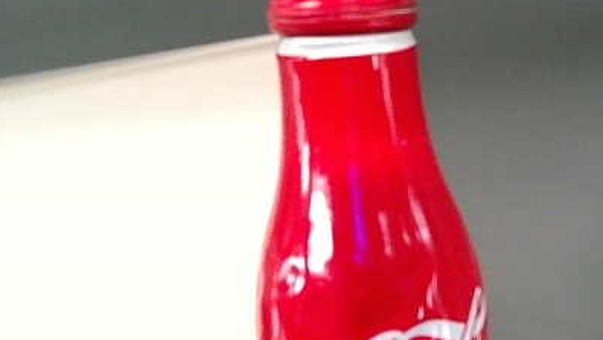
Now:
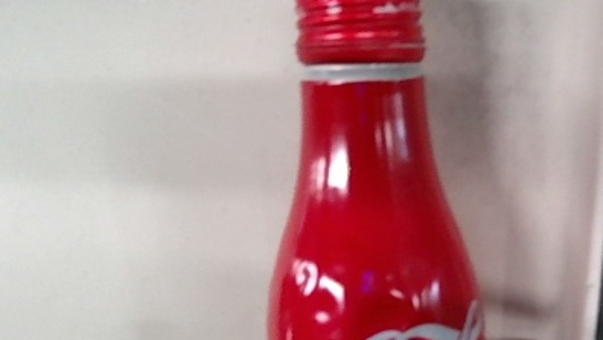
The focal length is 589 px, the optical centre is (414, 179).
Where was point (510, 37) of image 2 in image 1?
hidden
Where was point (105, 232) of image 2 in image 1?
[177, 270]
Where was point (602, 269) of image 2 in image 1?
hidden
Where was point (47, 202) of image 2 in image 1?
[144, 260]
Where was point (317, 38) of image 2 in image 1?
moved
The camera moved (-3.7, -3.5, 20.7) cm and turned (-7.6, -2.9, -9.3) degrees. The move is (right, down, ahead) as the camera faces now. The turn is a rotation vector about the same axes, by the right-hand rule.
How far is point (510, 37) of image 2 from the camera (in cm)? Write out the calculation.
Match in image 1: hidden, so can't triangulate
Depth ~ 16.2 cm
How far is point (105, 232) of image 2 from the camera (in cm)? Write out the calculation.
Match in image 1: (177, 270)
Lens distortion: small
Without the rotation = (177, 270) rotated by (7.6, 2.9, 9.3) degrees = (207, 155)
Parallax in x = 207 - 105 = 102 px
Pixels from centre = 207 - 414 = -207 px
Depth = (focal length * move right - pixels from centre * move ahead) / parallax = (589 * (-3.7) - (-207) * 20.7) / 102 = (-2179.3 - (-4284.9)) / 102 = 2105.6 / 102 = 20.6 cm
